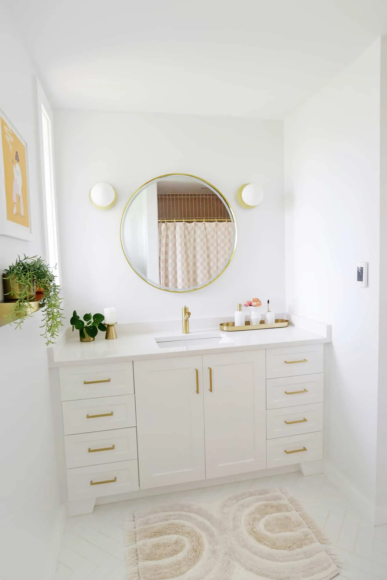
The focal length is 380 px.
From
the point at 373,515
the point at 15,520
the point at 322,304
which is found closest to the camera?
the point at 15,520

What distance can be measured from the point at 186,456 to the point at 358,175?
184 cm

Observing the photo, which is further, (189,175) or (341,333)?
(189,175)

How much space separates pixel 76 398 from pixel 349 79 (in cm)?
228

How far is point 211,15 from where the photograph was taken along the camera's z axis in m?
1.57

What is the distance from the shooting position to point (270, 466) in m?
2.35

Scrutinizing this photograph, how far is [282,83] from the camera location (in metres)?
2.22

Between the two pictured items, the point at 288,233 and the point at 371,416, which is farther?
the point at 288,233

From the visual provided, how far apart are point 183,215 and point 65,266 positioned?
0.88m

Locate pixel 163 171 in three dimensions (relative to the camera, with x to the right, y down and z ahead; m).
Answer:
(-0.21, -0.83, 2.66)

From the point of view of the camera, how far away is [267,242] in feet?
9.42

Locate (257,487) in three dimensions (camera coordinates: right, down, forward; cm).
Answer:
(39, 120, 231)

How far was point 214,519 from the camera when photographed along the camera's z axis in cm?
204

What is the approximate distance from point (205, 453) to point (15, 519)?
47.3 inches

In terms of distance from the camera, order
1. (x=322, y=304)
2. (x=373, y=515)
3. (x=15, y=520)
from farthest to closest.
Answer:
(x=322, y=304) → (x=373, y=515) → (x=15, y=520)

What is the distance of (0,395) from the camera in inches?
47.4

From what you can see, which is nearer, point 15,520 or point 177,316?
point 15,520

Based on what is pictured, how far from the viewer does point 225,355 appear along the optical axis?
224 centimetres

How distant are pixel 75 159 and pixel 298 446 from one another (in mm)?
2350

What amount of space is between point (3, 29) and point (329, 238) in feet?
6.24

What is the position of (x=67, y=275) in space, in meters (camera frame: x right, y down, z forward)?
(-0.85, -0.10, 2.57)

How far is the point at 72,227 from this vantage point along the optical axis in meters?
2.56

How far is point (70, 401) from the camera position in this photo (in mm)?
2072
